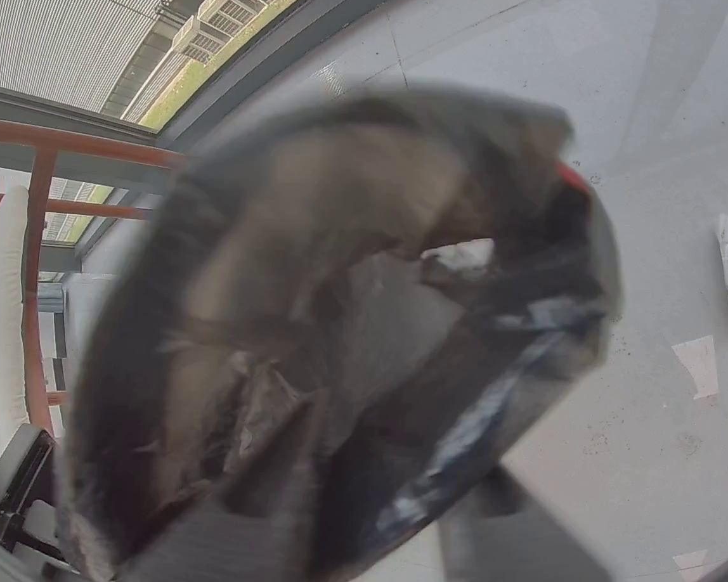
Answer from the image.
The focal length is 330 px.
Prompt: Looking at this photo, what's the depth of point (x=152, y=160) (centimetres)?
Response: Close to 41.5 centimetres.

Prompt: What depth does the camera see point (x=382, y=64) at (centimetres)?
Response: It's roughly 44.8 centimetres from the lens.

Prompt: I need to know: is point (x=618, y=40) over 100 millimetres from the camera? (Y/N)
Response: Y.

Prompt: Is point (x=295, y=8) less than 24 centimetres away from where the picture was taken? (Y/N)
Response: N.

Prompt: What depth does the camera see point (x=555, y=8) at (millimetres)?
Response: 291 millimetres from the camera.

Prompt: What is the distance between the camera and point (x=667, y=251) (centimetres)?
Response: Roughly 27.0 centimetres from the viewpoint.

